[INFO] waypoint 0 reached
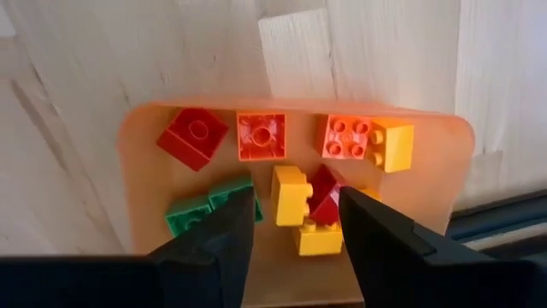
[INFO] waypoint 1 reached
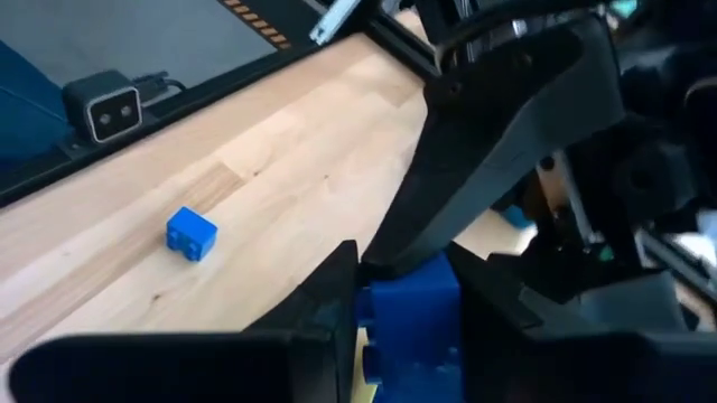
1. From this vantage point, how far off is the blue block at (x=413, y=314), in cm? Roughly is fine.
about 8 cm
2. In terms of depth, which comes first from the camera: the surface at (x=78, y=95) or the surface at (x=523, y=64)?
the surface at (x=523, y=64)
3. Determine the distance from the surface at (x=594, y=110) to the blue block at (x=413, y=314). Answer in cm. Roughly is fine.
about 7 cm
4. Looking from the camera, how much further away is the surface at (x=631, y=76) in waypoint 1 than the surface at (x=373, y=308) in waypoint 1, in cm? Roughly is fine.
about 3 cm
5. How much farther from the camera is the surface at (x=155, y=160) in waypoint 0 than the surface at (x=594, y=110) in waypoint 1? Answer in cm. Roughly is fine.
10 cm
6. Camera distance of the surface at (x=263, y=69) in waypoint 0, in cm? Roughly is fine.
about 19 cm
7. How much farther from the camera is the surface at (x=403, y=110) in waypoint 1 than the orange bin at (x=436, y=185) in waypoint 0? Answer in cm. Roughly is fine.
36 cm
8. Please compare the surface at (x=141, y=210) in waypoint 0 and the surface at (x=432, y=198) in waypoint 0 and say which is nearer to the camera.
the surface at (x=432, y=198) in waypoint 0
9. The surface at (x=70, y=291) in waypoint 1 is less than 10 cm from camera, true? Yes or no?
no
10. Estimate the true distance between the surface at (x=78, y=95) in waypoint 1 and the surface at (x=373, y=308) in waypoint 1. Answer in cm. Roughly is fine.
about 31 cm
